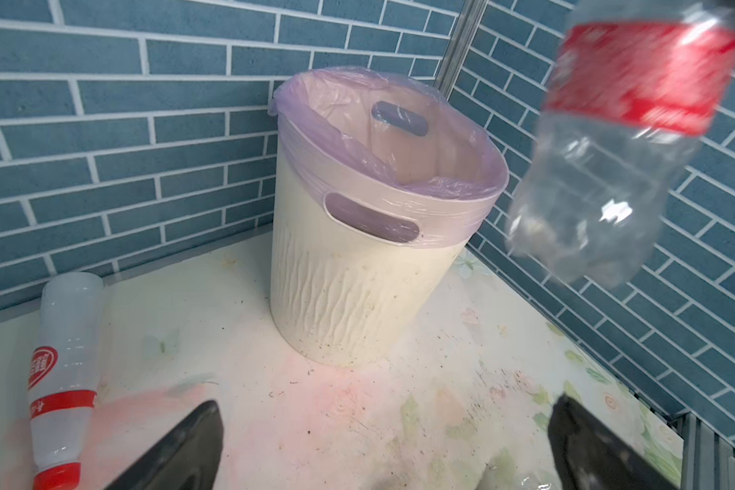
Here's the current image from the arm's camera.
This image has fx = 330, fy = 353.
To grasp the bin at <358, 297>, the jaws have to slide left.
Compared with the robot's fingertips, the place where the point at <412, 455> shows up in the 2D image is lower.
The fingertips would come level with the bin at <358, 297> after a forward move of 22 centimeters.
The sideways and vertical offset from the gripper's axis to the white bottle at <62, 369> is 32 centimeters to the left and 19 centimeters down.
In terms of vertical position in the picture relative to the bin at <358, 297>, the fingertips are further down.
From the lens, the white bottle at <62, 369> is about 33 centimeters away.
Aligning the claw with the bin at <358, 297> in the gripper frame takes 3 centimeters to the left and 15 centimeters down.
